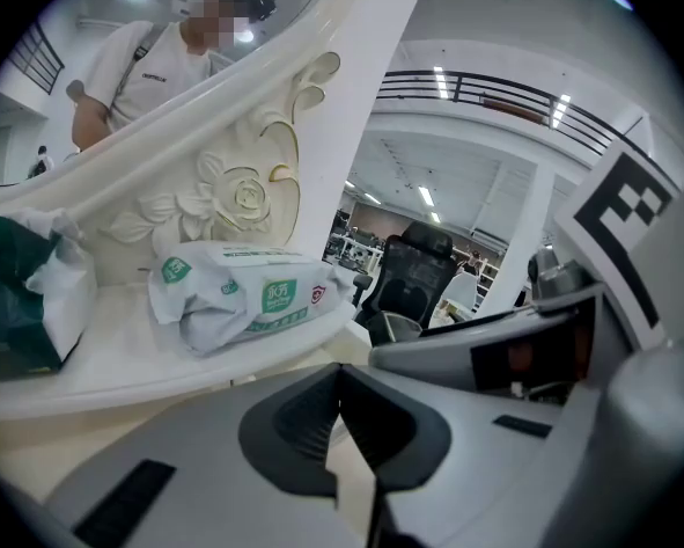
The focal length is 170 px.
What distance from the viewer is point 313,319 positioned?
0.175m

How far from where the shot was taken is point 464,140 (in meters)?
1.488

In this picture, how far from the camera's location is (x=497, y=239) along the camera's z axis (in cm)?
361.7

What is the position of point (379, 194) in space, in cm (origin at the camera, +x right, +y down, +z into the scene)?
(95.8, -206.7, 427.2)

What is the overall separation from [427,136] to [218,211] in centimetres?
260.8

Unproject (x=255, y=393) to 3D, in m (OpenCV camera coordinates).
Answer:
(-0.039, 0.054, 0.064)

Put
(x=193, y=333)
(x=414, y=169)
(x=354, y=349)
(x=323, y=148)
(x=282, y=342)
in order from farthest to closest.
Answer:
1. (x=414, y=169)
2. (x=323, y=148)
3. (x=354, y=349)
4. (x=282, y=342)
5. (x=193, y=333)

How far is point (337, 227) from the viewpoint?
448.0 centimetres

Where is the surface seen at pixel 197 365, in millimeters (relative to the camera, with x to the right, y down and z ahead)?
(-90, 56, 81)

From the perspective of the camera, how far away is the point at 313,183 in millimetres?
284

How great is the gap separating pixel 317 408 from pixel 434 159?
3479mm

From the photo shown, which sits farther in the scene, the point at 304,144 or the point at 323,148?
the point at 323,148

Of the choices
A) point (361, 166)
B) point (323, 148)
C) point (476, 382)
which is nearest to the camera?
point (476, 382)

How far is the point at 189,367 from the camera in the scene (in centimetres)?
7.7

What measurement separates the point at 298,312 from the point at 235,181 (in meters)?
0.141

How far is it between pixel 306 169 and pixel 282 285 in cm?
22.3

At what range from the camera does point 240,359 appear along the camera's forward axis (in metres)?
0.102

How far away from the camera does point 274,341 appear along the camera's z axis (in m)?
0.129

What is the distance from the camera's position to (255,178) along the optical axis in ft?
0.528

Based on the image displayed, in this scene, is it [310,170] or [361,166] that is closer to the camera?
[310,170]

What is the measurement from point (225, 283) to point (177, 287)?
31 millimetres

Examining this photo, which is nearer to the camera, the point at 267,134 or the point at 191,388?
the point at 191,388

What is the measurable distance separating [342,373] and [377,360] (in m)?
0.023
